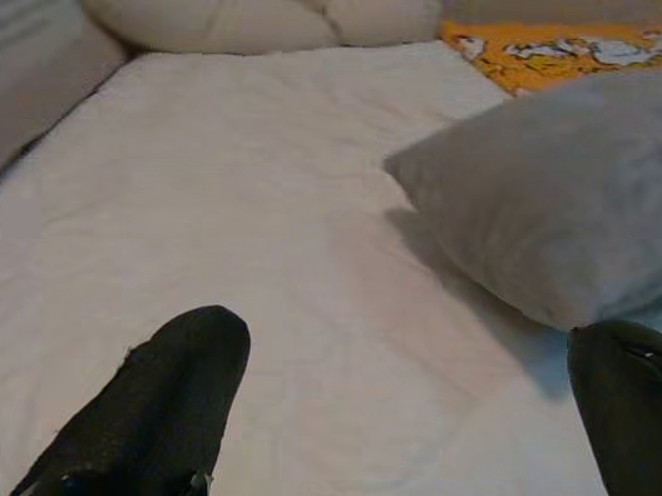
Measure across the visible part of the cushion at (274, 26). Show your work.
Actual size ≈ 67.4 cm
Endpoints: (108, 26), (436, 26)
Size in the image = 436 - 108 = 328 px
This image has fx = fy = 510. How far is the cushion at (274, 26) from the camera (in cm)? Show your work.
Depth = focal length · actual size / size in the image = 510 · 67.4 / 328 = 104.8 cm
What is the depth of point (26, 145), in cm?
66.4
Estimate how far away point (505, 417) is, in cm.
33.2
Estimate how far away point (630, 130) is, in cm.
33.6
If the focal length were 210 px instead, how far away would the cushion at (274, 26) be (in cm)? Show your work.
Depth = focal length · actual size / size in the image = 210 · 67.4 / 328 = 43.2 cm
